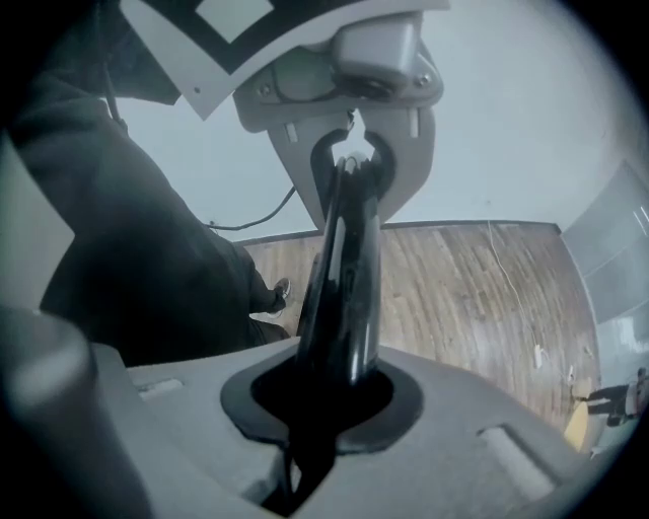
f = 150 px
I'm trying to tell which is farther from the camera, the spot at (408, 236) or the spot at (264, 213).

The spot at (408, 236) is farther.

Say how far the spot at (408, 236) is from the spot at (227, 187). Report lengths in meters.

Approximately 1.426 m.

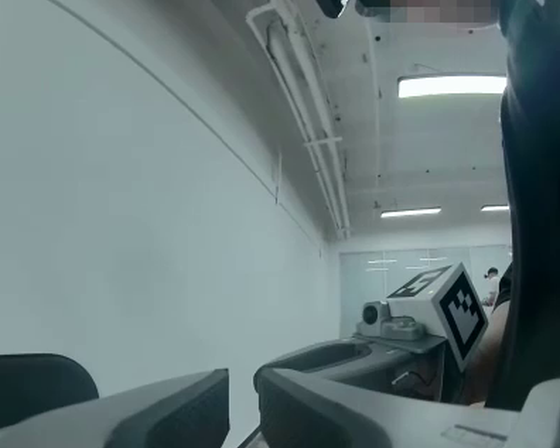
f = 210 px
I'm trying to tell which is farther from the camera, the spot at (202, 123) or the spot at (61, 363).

The spot at (202, 123) is farther.

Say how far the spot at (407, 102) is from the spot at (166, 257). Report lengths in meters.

Approximately 3.350 m.

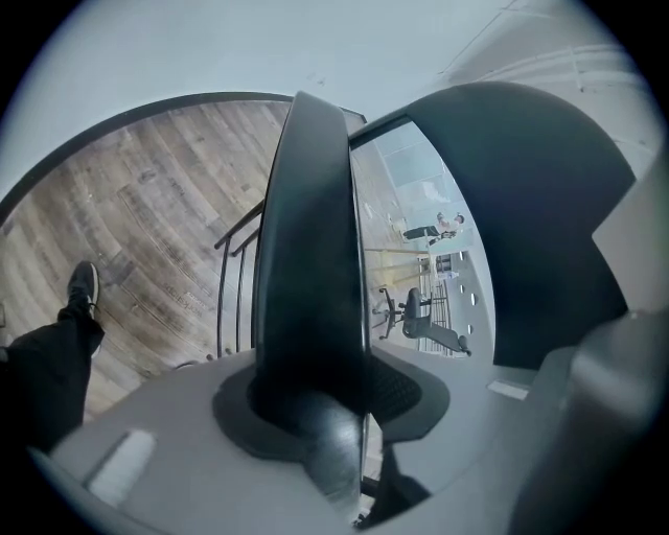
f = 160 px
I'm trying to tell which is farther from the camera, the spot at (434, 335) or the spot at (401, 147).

The spot at (401, 147) is farther.

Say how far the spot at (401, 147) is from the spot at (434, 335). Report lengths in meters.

Approximately 4.485 m.

